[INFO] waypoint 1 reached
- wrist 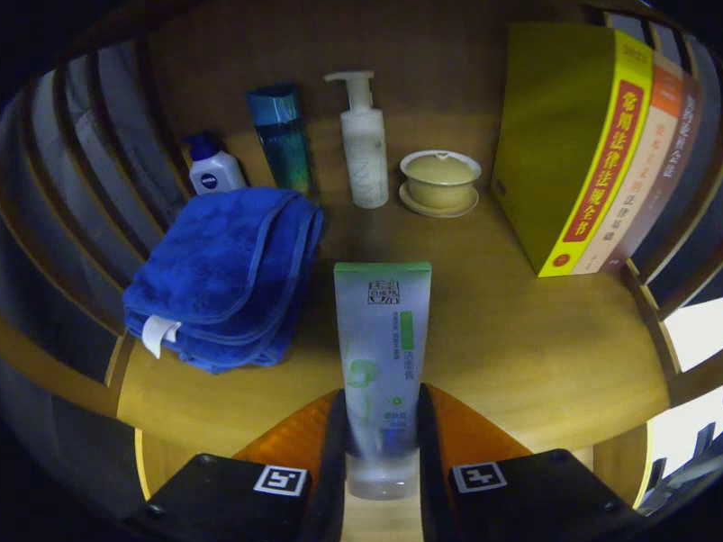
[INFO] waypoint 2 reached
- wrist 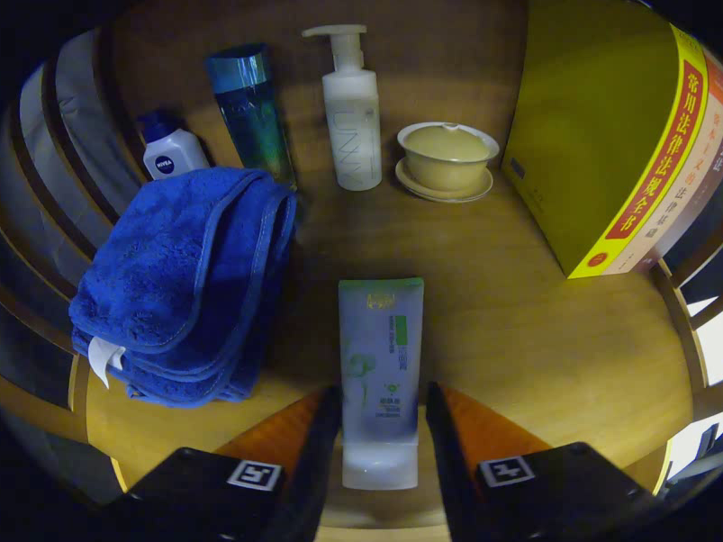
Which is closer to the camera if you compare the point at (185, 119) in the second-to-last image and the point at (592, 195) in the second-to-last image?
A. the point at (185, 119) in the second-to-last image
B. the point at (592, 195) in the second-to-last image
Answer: B
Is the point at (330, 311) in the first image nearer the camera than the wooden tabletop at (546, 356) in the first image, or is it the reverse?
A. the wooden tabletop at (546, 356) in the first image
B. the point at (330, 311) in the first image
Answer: A
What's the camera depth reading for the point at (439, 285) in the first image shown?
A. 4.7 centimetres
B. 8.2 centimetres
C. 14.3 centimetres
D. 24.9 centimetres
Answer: D
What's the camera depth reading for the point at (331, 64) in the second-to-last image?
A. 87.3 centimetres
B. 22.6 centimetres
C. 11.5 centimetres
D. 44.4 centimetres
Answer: B
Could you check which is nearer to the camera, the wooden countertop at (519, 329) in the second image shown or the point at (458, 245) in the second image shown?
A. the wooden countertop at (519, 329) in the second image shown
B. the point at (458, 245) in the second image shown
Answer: A
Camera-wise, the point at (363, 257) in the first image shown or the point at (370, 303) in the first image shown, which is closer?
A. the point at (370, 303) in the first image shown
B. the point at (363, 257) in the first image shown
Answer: A
